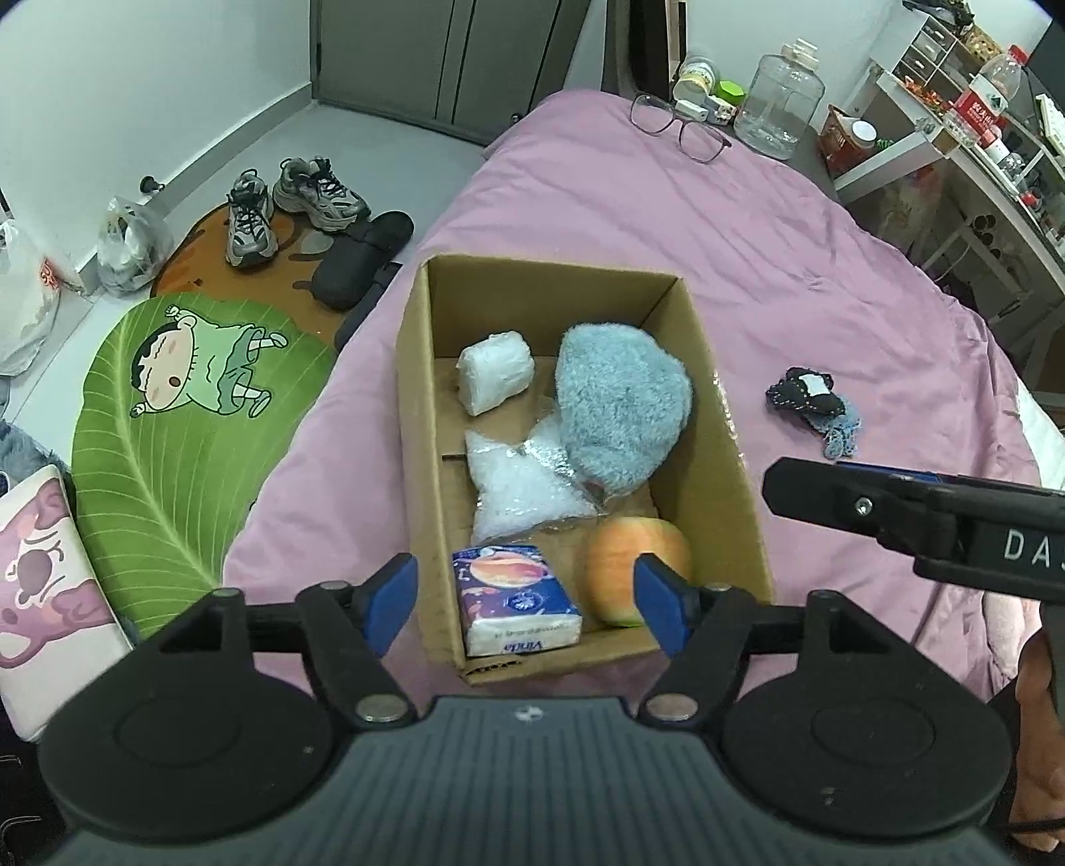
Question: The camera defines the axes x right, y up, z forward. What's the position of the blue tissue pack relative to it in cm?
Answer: (-0.5, -6.7, 21.4)

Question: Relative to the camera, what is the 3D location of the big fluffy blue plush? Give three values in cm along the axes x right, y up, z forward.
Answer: (4.8, 2.0, 25.4)

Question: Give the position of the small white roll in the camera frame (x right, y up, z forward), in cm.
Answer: (-1.7, 4.2, 27.9)

